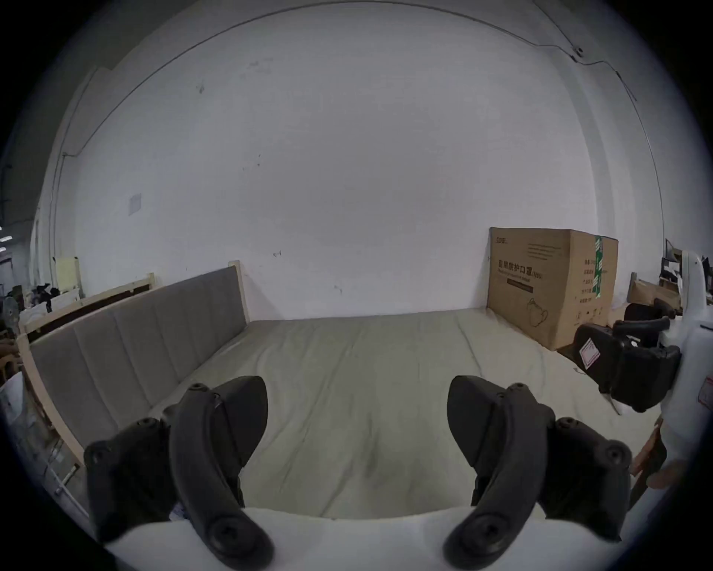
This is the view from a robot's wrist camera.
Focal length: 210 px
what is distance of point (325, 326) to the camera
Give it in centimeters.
About 106.8 centimeters.
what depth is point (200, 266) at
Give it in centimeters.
About 114.6 centimeters.
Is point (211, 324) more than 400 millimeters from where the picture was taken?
Yes.
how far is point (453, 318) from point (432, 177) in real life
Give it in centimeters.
About 77.4 centimeters.
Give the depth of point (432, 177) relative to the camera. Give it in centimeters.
About 101.4 centimeters.
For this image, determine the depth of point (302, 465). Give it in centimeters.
About 33.1 centimeters.
